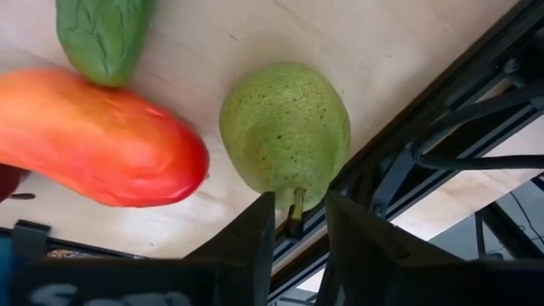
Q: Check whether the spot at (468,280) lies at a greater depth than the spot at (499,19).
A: No
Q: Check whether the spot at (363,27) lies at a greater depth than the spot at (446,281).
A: Yes
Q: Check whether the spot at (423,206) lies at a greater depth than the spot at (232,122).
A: Yes
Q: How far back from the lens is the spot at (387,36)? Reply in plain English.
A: Close to 16.2 cm.
